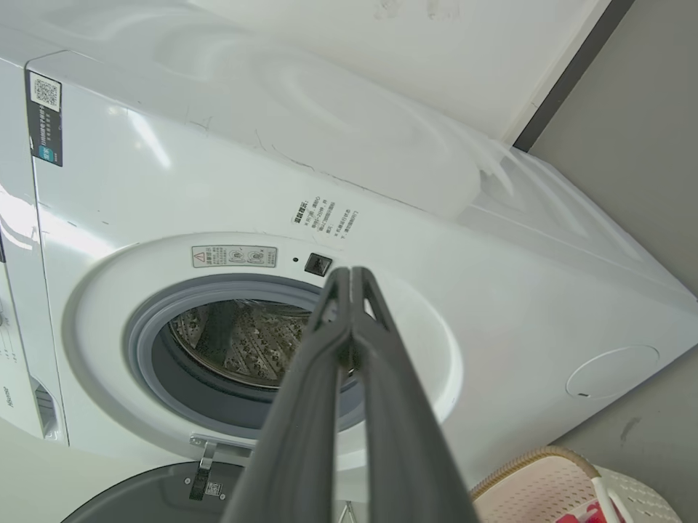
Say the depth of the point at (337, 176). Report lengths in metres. 0.280 metres.
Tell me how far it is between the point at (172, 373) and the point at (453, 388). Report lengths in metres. About 0.387 metres apart.
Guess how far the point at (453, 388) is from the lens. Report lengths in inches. About 18.1 inches from the camera.
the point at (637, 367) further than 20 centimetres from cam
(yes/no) yes
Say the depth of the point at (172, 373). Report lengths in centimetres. It's 50.8 centimetres away.
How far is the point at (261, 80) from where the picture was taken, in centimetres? 39.7 centimetres or so.
